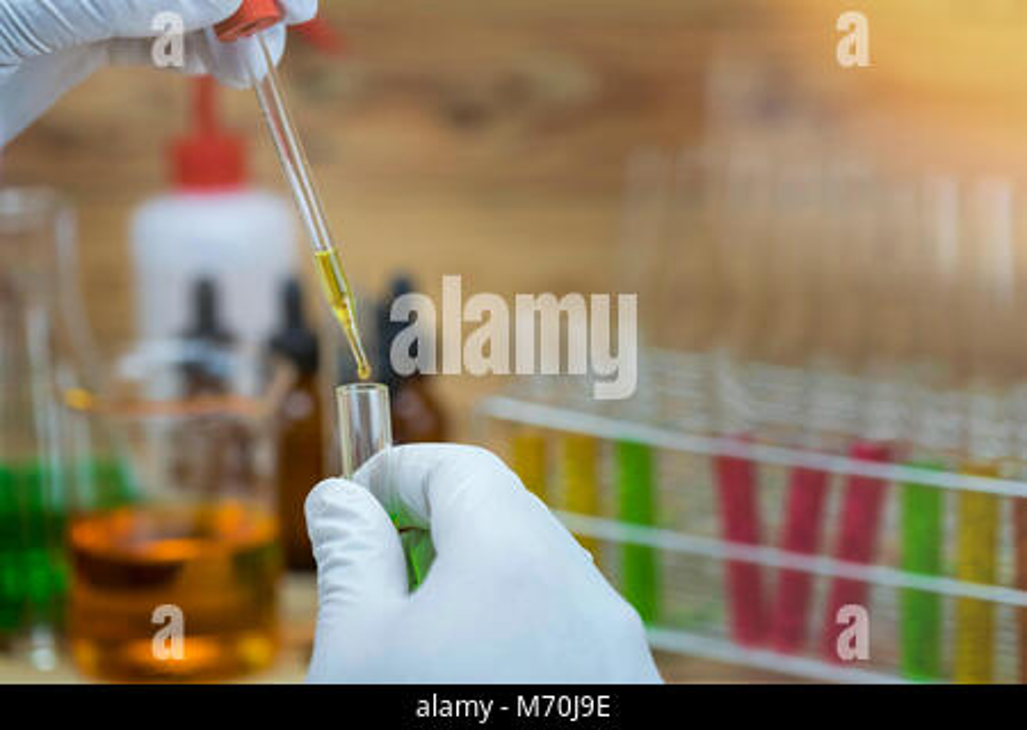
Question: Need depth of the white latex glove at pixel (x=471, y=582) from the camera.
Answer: about 23.8 inches

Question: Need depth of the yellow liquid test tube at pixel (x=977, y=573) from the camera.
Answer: about 29.7 inches

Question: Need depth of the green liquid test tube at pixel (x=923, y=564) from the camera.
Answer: about 30.2 inches

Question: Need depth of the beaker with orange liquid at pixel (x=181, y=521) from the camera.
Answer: about 32.9 inches

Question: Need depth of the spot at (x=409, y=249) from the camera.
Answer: about 50.3 inches

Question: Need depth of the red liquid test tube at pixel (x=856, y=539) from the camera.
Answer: about 31.0 inches

